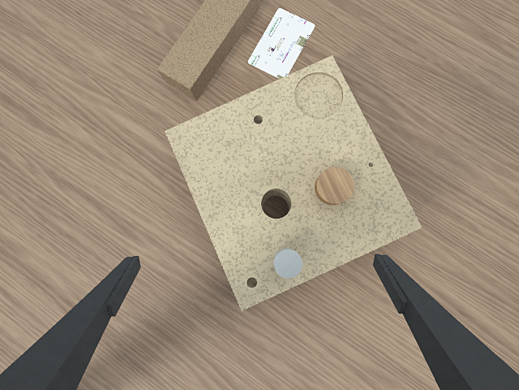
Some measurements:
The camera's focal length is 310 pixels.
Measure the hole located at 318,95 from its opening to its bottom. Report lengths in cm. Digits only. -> 0.4
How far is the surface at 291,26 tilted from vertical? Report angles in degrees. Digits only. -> 90
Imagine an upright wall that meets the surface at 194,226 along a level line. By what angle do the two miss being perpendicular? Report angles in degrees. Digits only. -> 0
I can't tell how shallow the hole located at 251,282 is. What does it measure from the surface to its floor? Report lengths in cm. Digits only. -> 1.2
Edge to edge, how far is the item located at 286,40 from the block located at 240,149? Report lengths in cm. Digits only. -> 2.4
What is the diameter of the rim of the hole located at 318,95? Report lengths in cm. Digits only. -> 5.1
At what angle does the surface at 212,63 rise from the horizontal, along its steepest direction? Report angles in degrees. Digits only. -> 89
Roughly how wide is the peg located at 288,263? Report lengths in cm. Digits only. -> 2.6
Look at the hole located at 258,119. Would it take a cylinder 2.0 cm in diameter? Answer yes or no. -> No
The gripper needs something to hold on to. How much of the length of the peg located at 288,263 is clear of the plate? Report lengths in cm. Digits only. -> 3.0
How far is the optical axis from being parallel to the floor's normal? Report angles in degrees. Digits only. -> 7
